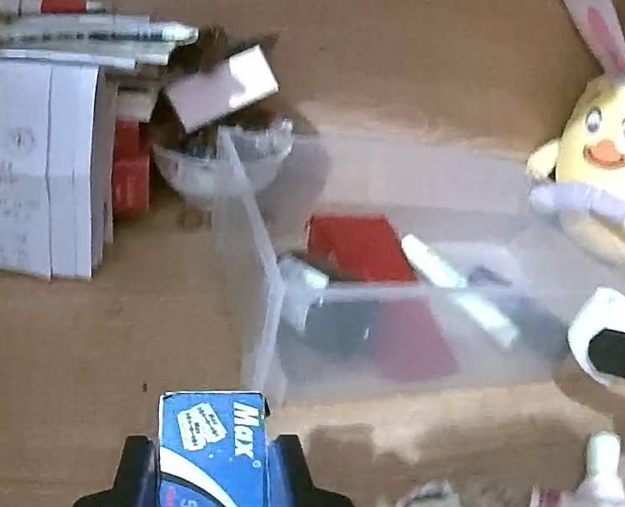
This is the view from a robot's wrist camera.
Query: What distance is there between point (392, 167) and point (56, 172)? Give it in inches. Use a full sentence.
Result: Going straight from point (392, 167) to point (56, 172) covers 8.6 inches.
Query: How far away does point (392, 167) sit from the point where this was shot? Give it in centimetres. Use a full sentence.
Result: The estimated depth of point (392, 167) from the camera is 35.6 centimetres.
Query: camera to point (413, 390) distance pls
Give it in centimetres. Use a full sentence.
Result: The estimated depth of point (413, 390) from the camera is 26.2 centimetres.
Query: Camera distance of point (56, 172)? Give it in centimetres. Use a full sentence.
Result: Point (56, 172) has a depth from the camera of 24.7 centimetres.
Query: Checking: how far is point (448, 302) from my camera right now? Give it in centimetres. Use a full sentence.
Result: Looking through the camera, point (448, 302) is about 22.1 centimetres away.
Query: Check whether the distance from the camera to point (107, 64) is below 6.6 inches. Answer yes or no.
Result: no
